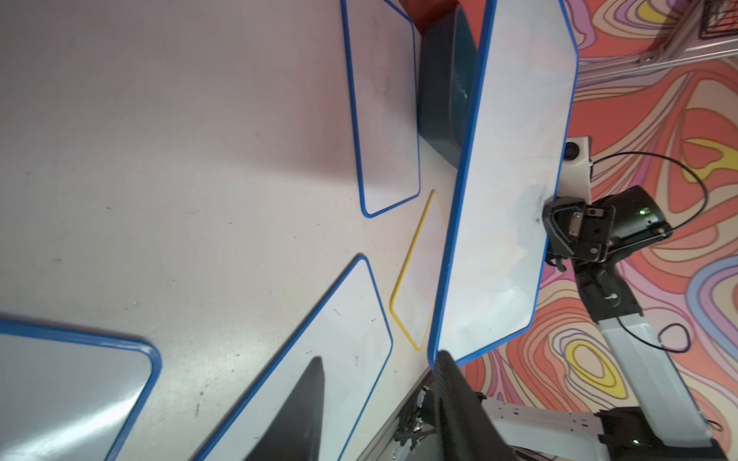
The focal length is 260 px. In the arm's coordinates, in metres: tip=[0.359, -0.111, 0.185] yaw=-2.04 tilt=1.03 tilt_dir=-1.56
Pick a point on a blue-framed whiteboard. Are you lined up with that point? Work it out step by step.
Blue-framed whiteboard: pixel (78, 380)
Going straight down, the gripper lands at: (181, 291)
Offset right in the image ≈ -0.053 m
Offset up in the image ≈ -0.036 m
Image right, in the arm's axes = (cos(yaw), sin(yaw)) = (cos(-2.04), sin(-2.04)) = (-0.452, -0.892)
Image up, in the arm's axes = (-sin(yaw), cos(yaw)) = (0.892, -0.452)
Move = offset right × image right + offset up × image up = -0.053 × (-0.452, -0.892) + (-0.036) × (0.892, -0.452) = (-0.008, 0.064) m
New position = tip + move = (0.359, -0.111) + (-0.008, 0.064) = (0.351, -0.047) m
Length of the move = √((-0.008)² + 0.064²) = 0.064 m
Lined up (within 0.02 m)? 0.064 ≥ 0.02, so no
